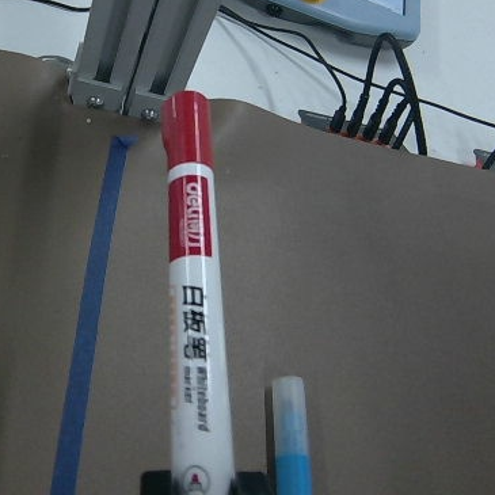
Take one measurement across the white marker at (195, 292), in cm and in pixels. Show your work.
Physical size ~ 1.4 cm
Endpoints: (169, 293), (220, 292)
Size in pixels = sqrt((220 - 169)**2 + (293 - 292)**2) = 51 px
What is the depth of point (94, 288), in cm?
31.6
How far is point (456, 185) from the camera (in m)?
0.43
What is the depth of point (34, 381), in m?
0.28
